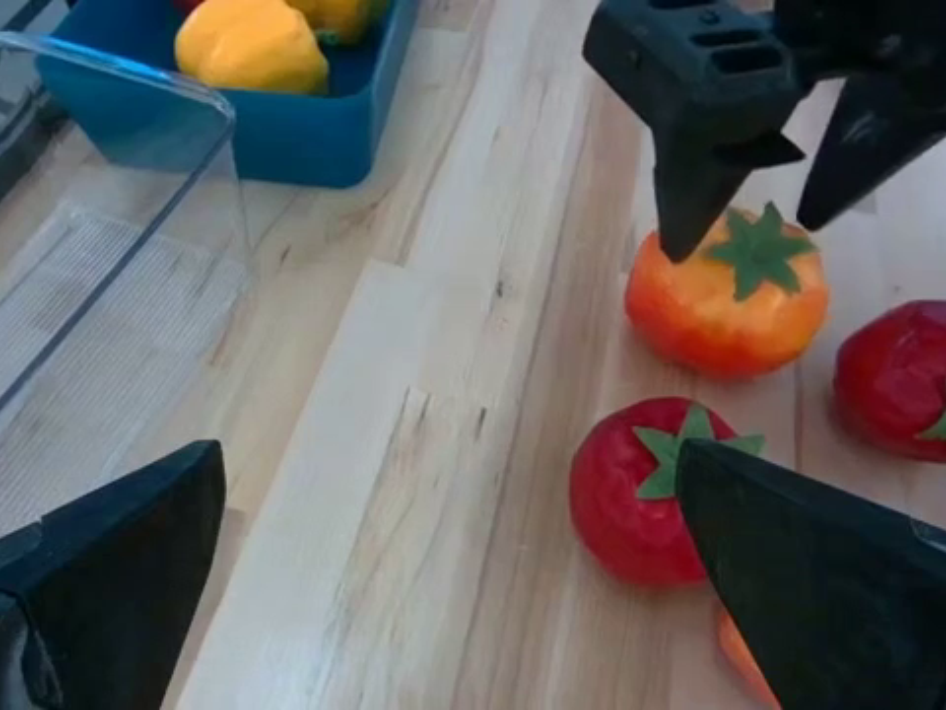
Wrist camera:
the red tomato seen at (x=653, y=496) relative to the jaws, all three axes please
Give it in mm. Roughly is fine.
Answer: 76 millimetres right, 59 millimetres down and 88 millimetres forward
